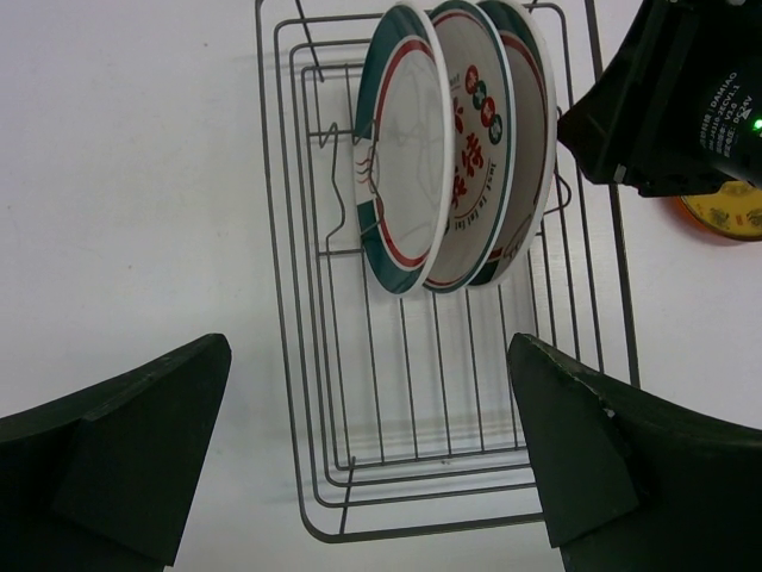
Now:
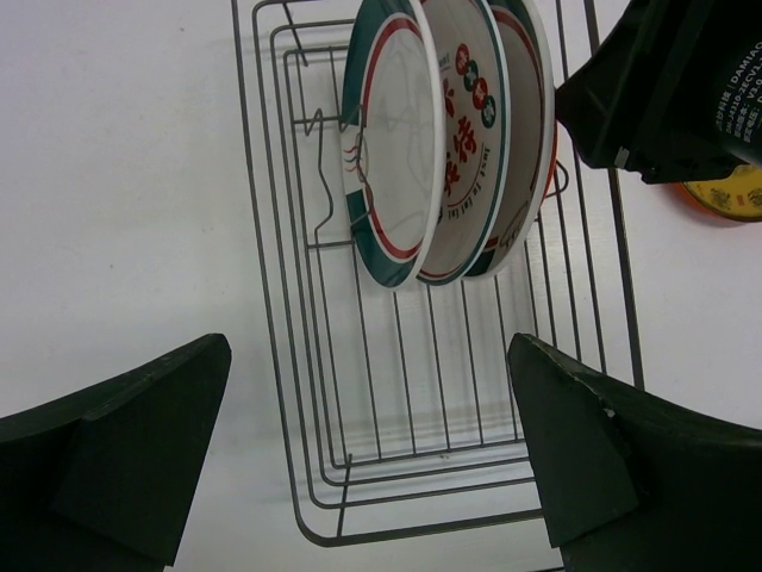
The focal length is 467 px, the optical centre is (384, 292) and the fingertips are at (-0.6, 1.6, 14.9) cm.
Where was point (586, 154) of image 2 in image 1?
[588, 171]
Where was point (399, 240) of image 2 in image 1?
[407, 249]
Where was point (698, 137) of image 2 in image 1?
[687, 156]
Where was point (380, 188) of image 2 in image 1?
[390, 200]
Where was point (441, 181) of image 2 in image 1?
[449, 193]
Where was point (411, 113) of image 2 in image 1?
[421, 129]
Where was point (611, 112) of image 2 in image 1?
[610, 134]
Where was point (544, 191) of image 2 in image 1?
[547, 205]
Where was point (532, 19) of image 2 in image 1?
[537, 43]
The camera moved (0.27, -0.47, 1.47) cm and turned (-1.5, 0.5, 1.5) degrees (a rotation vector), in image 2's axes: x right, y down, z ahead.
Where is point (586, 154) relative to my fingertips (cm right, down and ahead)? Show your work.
In image 1: (588, 171)
Lens distortion: small
With the camera's turn undone = (588, 171) rotated by (1.5, -0.5, -1.5) degrees = (581, 153)
Disparity in x = 581 − 586 = -5 px, too small to triangulate
Depth by eye ≈ 22.6 cm
Right of the camera = (x − centre x) × depth ÷ focal length = (586 − 384) × 22.6 ÷ 467 = 9.8 cm
Down from the camera = (y − centre y) × depth ÷ focal length = (154 − 292) × 22.6 ÷ 467 = -6.7 cm
Offset = (right, down, depth) − fingertips = (9.8, -6.7, 22.6) − (-0.6, 1.6, 14.9) = (10.4, -8.3, 7.7) cm
Would the fingertips close on that exact spot? no
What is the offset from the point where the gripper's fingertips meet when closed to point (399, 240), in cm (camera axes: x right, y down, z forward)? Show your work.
In image 1: (407, 249)
Lens distortion: small
With the camera's turn undone = (407, 249) rotated by (1.5, -0.5, -1.5) degrees = (402, 236)
Disparity in y = 236 − 240 = -4 px, too small to triangulate
Depth by eye ≈ 32.2 cm
Right of the camera = (x − centre x) × depth ÷ focal length = (399 − 384) × 32.2 ÷ 467 = 1.0 cm
Down from the camera = (y − centre y) × depth ÷ focal length = (240 − 292) × 32.2 ÷ 467 = -3.6 cm
Offset = (right, down, depth) − fingertips = (1.0, -3.6, 32.2) − (-0.6, 1.6, 14.9) = (1.6, -5.2, 17.3) cm
Would the fingertips close on that exact spot? no
